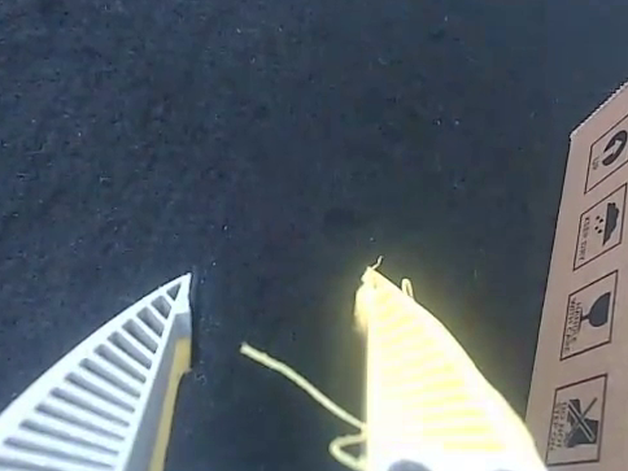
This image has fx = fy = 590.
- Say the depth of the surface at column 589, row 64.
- The estimated depth of the surface at column 589, row 64 from the camera is 0.271 metres.
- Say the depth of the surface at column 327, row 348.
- The estimated depth of the surface at column 327, row 348 from the camera is 0.188 metres.
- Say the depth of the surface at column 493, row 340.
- The estimated depth of the surface at column 493, row 340 from the camera is 0.204 metres.
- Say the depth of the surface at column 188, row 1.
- The estimated depth of the surface at column 188, row 1 from the camera is 0.232 metres.
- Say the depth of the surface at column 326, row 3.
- The estimated depth of the surface at column 326, row 3 from the camera is 0.249 metres.
